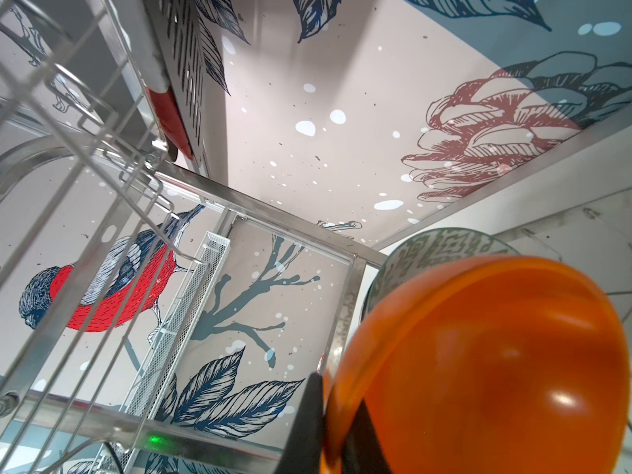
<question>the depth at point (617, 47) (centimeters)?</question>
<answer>I'd estimate 19.0 centimeters.</answer>
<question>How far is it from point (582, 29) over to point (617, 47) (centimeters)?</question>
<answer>~3.1 centimeters</answer>
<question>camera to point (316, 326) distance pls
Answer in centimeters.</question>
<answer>About 70.2 centimeters.</answer>
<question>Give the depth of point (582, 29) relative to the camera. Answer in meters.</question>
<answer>The camera is 0.192 meters from point (582, 29).</answer>
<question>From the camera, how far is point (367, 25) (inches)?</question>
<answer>I'd say 9.9 inches.</answer>
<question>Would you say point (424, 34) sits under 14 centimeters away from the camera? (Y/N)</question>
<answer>N</answer>
